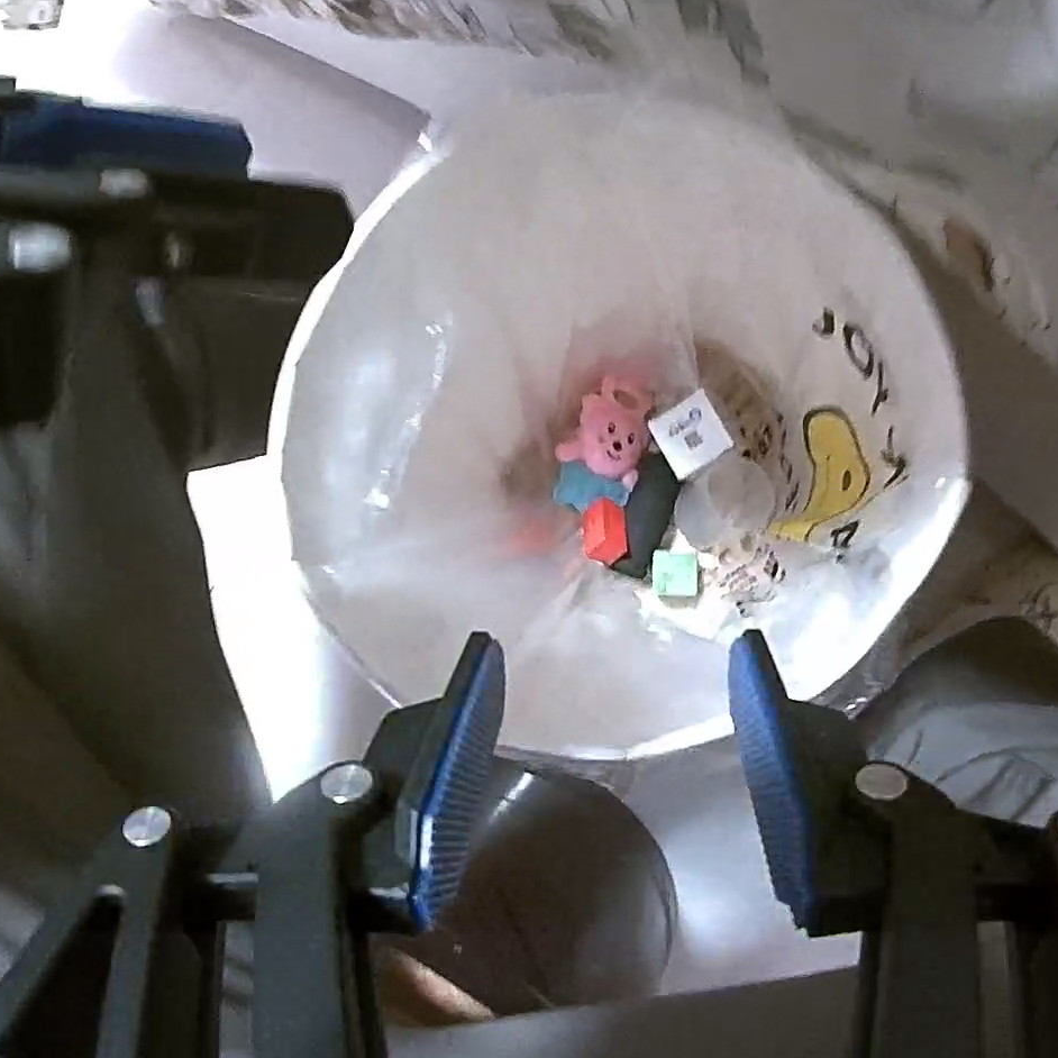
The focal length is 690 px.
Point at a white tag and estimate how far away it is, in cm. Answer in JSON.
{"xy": [690, 431], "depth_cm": 43.9}
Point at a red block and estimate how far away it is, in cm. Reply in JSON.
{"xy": [602, 532], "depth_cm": 45.4}
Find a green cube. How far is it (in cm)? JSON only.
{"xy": [675, 575], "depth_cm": 44.9}
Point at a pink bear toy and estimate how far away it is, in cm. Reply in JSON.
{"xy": [608, 438], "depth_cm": 47.2}
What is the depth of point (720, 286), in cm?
33.2
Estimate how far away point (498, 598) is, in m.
0.32
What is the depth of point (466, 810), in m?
0.08
